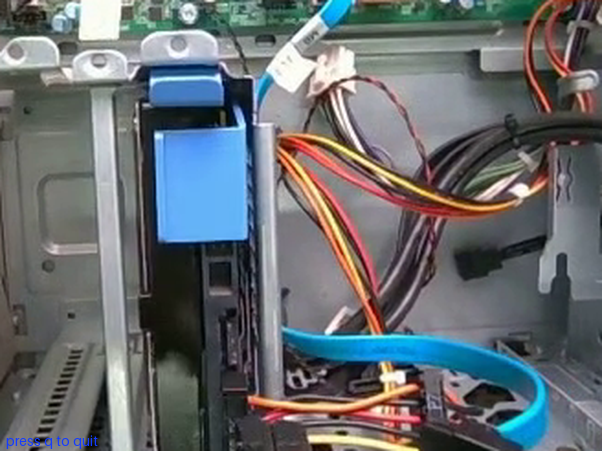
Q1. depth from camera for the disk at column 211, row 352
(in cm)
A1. 17.7 cm.

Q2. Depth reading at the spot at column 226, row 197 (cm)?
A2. 16.6 cm.

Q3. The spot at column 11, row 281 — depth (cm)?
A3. 30.9 cm.

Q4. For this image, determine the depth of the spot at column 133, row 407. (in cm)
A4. 17.6 cm.

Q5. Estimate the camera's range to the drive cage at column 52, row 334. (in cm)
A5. 31.8 cm.

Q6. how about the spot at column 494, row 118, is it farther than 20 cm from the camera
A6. Yes.

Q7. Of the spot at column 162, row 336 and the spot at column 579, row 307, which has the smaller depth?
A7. The spot at column 162, row 336.

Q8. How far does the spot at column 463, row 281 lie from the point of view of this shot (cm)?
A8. 34.7 cm.

